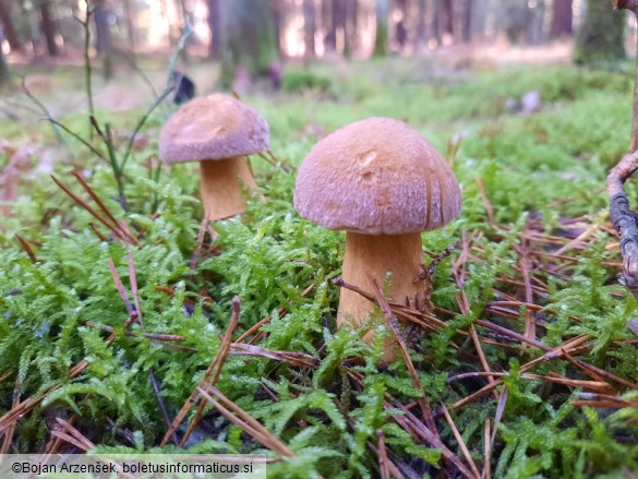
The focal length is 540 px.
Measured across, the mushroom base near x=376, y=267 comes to 28 mm.
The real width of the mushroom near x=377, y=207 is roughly 45 mm.
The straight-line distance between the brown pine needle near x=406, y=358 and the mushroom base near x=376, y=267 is 29 mm.
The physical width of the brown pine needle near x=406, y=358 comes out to 2 mm.
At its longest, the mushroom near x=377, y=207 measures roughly 67 mm.
